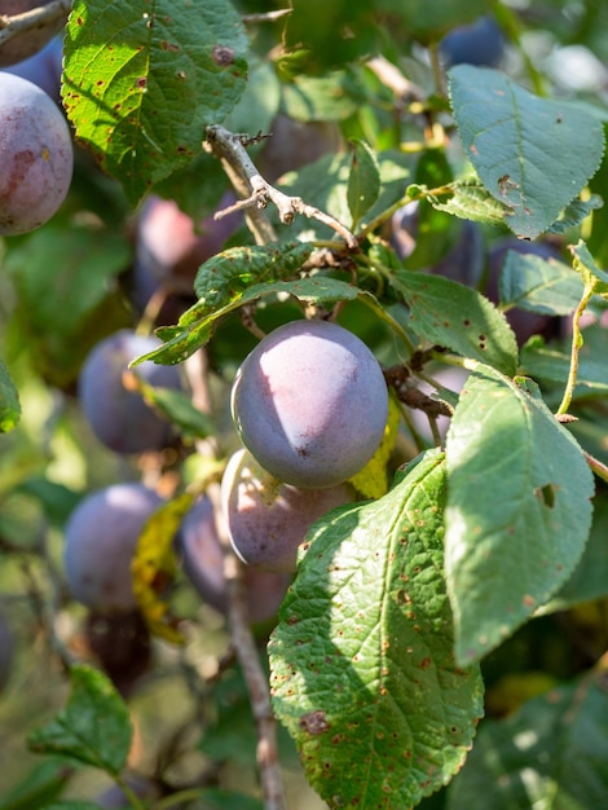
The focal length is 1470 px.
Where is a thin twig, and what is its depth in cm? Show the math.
Pixel: (251, 668)
Endpoints: (215, 487), (280, 808)
Apparent span = sqrt((280 - 215)**2 + (808 - 487)**2) = 328 px
Physical span ~ 10.4 cm
Depth = focal length * physical span / apparent span = 1470 * 10.4 / 328 = 46.6 cm
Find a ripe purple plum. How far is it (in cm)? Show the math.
Pixel: (311, 404)
Endpoints: (302, 320), (318, 488)
Apparent span = sqrt((318 - 302)**2 + (488 - 320)**2) = 169 px
Physical span ~ 4.2 cm
Depth = focal length * physical span / apparent span = 1470 * 4.2 / 169 = 36.5 cm
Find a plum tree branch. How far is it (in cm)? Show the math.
Pixel: (263, 188)
Endpoints: (207, 140), (353, 249)
Apparent span = sqrt((353 - 207)**2 + (249 - 140)**2) = 182 px
Physical span ~ 4.6 cm
Depth = focal length * physical span / apparent span = 1470 * 4.6 / 182 = 37.2 cm
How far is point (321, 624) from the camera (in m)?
0.358
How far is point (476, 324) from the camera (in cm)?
39.8
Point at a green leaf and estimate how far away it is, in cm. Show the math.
Pixel: (510, 507)
Endpoints: (497, 645), (523, 381)
Apparent span = sqrt((523 - 497)**2 + (645 - 381)**2) = 265 px
Physical span ~ 5.7 cm
Depth = focal length * physical span / apparent span = 1470 * 5.7 / 265 = 31.6 cm
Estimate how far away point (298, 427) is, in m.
0.360
